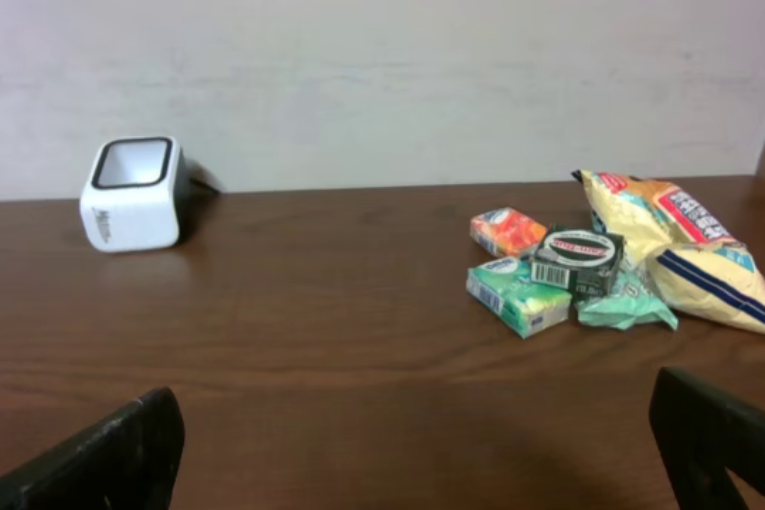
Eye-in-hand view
How far in front of the tool tip does the yellow chip bag near (710, 284) sit along the approach axis, ignoring sideways offset?
Estimated 23.2 cm.
How much reach is still needed along the approach axis to get level with the green pack near (530, 305)?
Close to 23.7 cm.
How far do I need to slide sideways to line up with the yellow chip bag near (710, 284)?
Best guess: 22.8 cm to the right.
